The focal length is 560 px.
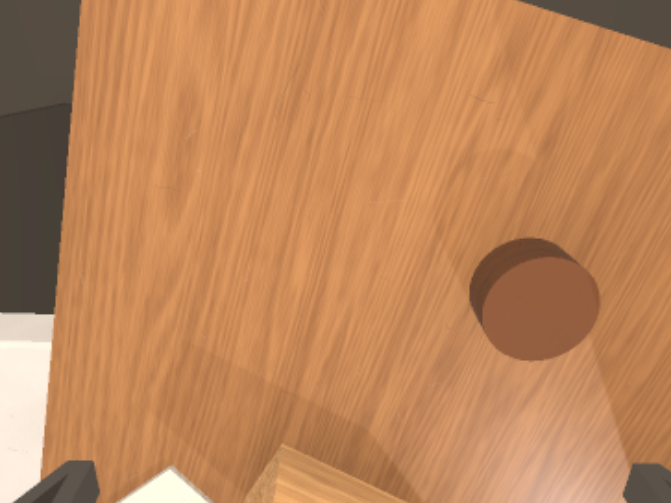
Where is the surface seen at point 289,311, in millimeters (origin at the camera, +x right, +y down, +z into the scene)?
(-18, 24, 214)

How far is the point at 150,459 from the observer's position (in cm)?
23.8

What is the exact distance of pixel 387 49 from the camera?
18.5cm

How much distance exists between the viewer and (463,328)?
0.22 meters

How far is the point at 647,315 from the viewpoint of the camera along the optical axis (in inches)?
8.48

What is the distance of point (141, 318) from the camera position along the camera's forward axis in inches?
8.48

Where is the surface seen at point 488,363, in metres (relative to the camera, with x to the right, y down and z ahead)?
(0.060, 0.045, 0.222)

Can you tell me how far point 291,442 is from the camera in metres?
0.23

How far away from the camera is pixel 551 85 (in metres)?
0.19

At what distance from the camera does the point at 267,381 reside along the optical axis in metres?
0.23
